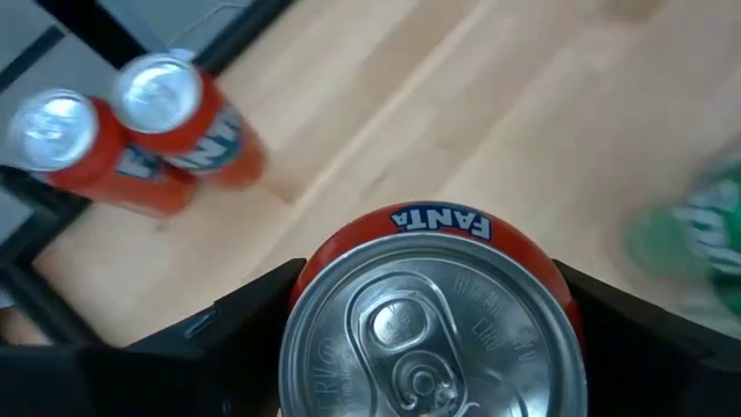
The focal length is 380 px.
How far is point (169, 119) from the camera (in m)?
0.233
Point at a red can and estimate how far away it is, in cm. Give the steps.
Location: (431, 336)
Edge pixels: (290, 309), (577, 309)
Size in the image = 577 - 290 = 287 px
Actual size ≈ 5.5 cm
Distance from the camera = focal length · actual size / size in the image = 380 · 5.5 / 287 = 7.3 cm
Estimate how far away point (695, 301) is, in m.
0.319
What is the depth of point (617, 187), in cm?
34.2
